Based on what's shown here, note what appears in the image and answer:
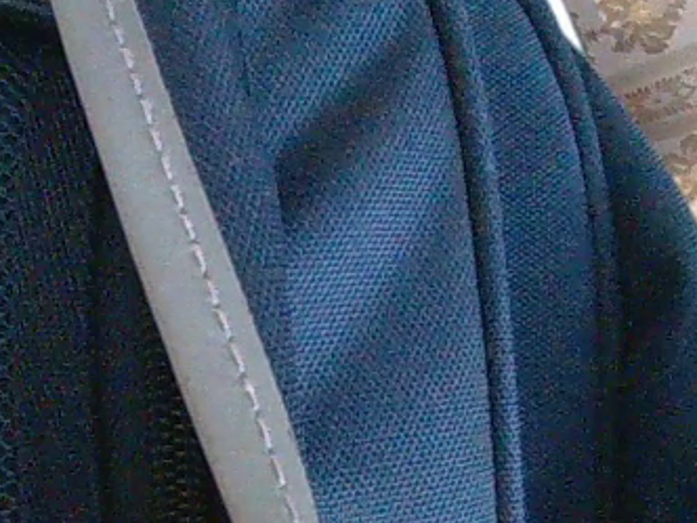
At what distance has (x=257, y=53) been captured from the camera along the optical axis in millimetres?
107

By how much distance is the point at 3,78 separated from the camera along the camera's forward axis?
0.315 feet

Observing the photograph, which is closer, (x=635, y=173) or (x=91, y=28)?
(x=91, y=28)

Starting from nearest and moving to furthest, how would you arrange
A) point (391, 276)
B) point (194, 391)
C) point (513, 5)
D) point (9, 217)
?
point (194, 391), point (9, 217), point (391, 276), point (513, 5)

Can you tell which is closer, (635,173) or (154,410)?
(154,410)

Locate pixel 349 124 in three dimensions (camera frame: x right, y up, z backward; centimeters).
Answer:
(0.0, 1.8, -11.4)

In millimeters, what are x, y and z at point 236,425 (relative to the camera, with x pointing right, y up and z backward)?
(-10, -14, -70)

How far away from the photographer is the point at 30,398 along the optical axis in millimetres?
87

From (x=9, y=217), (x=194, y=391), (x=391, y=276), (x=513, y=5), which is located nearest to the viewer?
(x=194, y=391)

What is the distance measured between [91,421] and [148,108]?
1.43 inches

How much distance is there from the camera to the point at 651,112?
2.342 ft

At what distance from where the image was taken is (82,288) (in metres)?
0.09

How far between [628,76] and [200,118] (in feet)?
2.25

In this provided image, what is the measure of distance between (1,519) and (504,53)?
0.11m

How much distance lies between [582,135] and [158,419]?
0.10 metres

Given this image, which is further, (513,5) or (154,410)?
(513,5)

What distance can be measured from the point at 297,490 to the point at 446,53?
0.09 m

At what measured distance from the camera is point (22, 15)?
9.5 centimetres

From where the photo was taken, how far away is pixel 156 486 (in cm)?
8.7

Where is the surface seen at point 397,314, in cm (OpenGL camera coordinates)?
(0.7, -0.7, -11.2)

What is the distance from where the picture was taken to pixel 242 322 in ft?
0.24

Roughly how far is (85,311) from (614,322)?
4.13 inches

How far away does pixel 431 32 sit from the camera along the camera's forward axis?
0.13 meters
